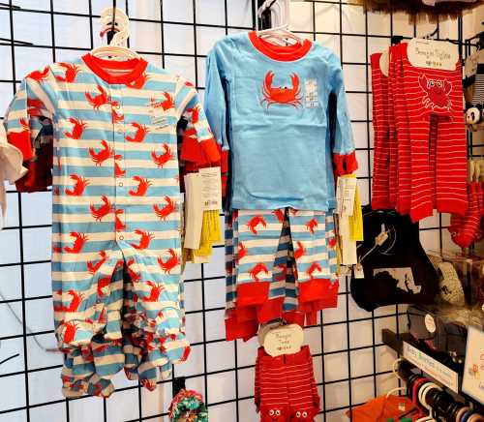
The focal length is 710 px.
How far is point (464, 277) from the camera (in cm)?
145.3
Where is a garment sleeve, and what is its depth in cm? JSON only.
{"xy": [341, 123], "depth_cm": 128.3}
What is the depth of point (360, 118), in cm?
156.7
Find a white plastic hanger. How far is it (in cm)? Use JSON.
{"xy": [118, 37], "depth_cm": 117.1}
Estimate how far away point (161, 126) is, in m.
1.164
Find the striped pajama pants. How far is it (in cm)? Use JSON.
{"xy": [278, 267], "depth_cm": 129.1}
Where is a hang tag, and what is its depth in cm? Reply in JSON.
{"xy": [433, 54], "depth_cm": 141.3}
